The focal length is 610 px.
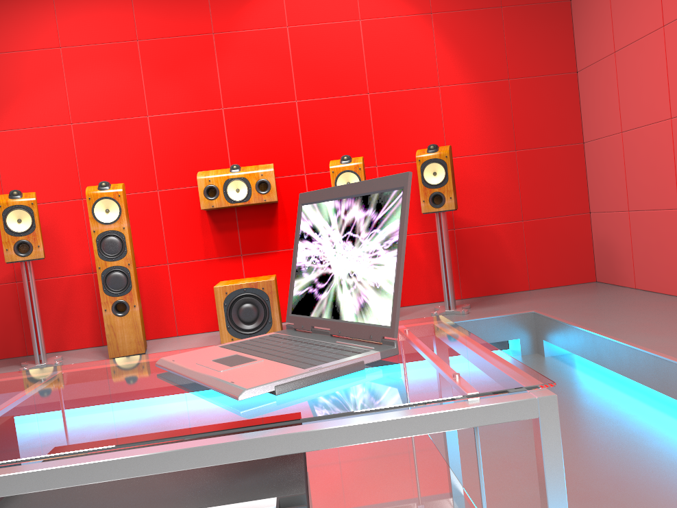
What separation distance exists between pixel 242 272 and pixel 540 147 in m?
2.27

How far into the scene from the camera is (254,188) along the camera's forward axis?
155 inches

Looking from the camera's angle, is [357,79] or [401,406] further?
[357,79]

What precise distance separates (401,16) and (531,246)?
72.6 inches

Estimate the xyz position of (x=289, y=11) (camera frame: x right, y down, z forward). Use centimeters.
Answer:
(-33, -164, 412)

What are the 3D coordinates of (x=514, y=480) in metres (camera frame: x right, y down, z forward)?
(0.58, 0.74, 1.98)

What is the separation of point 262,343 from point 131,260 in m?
2.74

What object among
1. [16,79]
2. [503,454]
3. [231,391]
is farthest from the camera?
[16,79]

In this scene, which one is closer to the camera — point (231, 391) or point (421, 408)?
point (421, 408)

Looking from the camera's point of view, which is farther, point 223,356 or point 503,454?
point 503,454

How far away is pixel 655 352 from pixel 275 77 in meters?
2.90

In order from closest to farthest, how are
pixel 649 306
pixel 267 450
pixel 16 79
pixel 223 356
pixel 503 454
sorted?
pixel 267 450
pixel 223 356
pixel 503 454
pixel 649 306
pixel 16 79

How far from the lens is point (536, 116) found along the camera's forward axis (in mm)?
4294

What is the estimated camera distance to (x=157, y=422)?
753mm

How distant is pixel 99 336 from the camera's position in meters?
4.12

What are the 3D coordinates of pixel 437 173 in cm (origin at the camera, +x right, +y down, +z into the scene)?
(61, -49, 372)

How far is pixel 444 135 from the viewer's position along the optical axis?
4248mm

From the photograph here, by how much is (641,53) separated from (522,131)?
0.94 metres

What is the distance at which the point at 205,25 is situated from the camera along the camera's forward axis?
4.09 metres

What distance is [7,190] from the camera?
4030 mm

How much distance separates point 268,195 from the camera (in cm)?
394

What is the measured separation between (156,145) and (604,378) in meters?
3.07

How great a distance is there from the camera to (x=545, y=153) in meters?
4.31
